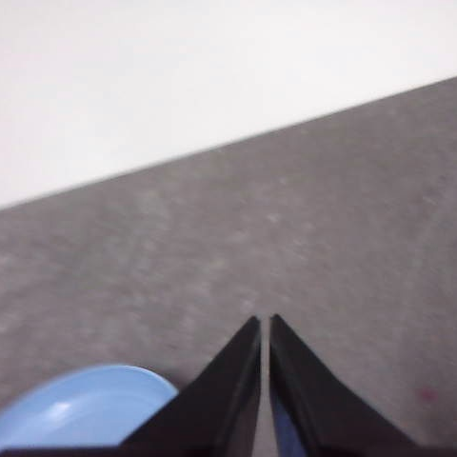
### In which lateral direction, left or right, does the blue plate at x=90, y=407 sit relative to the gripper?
left

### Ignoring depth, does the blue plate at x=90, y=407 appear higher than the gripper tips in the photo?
no

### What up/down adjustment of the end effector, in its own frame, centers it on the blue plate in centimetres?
down 17.8

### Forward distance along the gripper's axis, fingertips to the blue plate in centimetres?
15.6

